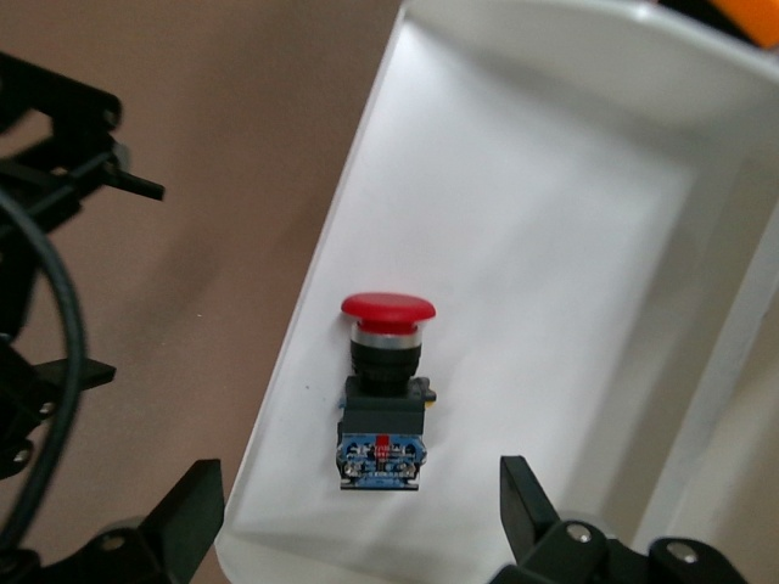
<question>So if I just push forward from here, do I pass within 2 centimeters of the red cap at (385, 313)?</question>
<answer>No</answer>
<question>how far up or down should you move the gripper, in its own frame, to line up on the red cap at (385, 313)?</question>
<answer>5.0 centimeters up</answer>
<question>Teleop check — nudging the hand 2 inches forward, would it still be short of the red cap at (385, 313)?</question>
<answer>No</answer>
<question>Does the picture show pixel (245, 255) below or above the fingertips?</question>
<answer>Above</answer>
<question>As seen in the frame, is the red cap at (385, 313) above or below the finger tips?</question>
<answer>Above</answer>
